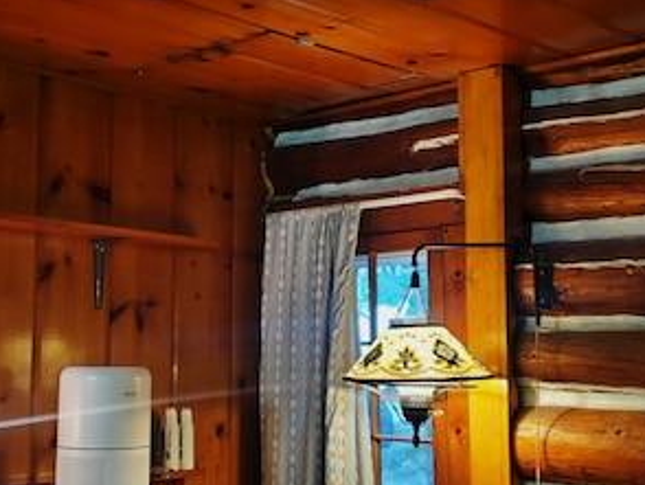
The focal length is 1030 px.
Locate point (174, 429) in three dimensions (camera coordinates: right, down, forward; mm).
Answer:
(-458, 575, 3132)

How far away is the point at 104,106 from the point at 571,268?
148 cm

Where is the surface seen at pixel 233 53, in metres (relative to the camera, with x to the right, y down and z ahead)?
(-0.25, -0.53, 2.93)

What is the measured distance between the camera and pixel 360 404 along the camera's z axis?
3.18 metres

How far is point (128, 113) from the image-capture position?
3.26 meters

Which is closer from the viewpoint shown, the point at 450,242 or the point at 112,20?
the point at 112,20

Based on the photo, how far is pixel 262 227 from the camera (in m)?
3.65

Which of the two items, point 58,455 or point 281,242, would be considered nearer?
point 58,455

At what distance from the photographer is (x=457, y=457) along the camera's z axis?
3043 millimetres

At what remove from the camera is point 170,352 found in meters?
3.31

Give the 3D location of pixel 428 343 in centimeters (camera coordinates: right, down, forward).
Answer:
(27, 26, 268)

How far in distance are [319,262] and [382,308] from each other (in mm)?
254

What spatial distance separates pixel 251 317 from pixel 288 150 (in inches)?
23.9

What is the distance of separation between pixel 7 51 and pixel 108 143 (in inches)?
18.5

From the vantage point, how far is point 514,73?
305 cm

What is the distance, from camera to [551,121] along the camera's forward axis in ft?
9.93

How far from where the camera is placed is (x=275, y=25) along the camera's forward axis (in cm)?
268

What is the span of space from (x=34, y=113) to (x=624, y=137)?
167 centimetres

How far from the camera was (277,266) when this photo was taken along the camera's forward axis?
3467mm

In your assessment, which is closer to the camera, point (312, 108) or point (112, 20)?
point (112, 20)

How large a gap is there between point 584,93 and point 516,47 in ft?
0.91
